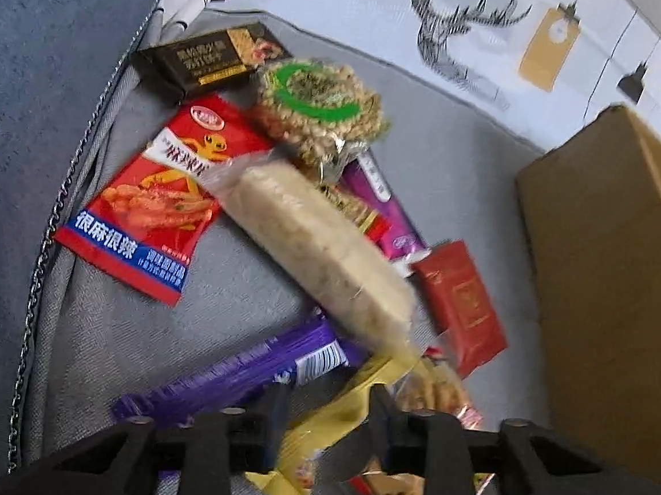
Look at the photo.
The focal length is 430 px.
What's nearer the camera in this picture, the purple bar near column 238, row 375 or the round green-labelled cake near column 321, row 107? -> The purple bar is closer to the camera.
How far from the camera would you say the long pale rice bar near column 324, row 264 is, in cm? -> Its depth is about 20.2 cm.
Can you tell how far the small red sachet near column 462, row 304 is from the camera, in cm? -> Somewhere near 25.4 cm.
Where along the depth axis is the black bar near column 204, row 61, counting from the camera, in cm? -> Looks like 22.7 cm.
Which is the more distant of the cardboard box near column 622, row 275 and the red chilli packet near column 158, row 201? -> Looks like the cardboard box.
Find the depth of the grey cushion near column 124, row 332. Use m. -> 0.170 m or so.
